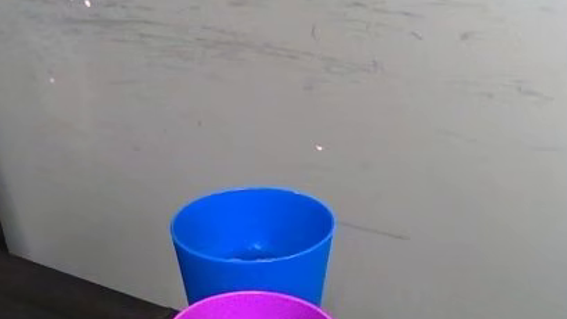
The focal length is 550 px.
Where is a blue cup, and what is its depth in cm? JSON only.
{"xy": [253, 240], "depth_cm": 23.6}
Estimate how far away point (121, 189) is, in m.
0.81
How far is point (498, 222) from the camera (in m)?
0.55
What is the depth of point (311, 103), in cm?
59.7
